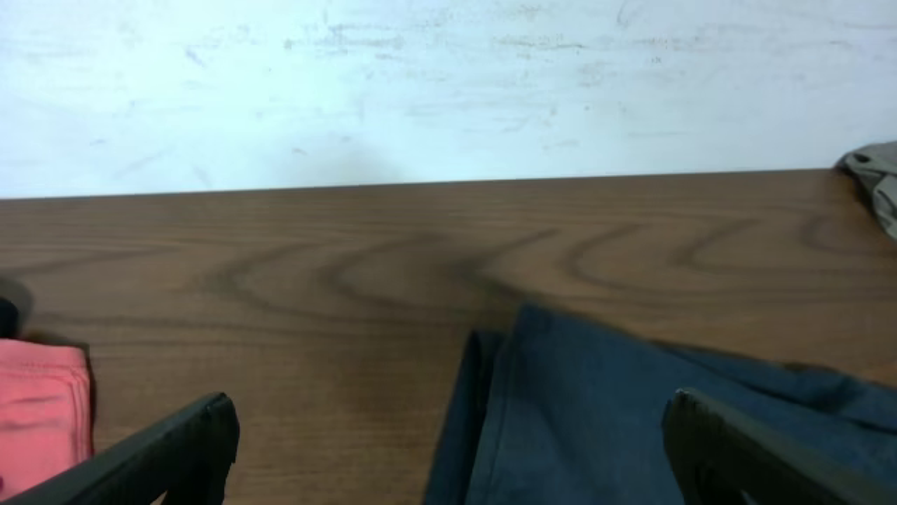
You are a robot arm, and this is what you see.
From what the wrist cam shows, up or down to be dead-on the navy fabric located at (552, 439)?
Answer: Down
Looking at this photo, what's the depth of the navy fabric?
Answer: 30.9 cm
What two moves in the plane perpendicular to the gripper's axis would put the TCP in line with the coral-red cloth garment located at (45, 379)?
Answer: 26.8 cm left, 13.3 cm down
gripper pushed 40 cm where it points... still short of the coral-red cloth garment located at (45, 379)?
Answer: No
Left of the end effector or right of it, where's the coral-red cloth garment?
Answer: Left
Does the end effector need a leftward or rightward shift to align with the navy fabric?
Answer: Right
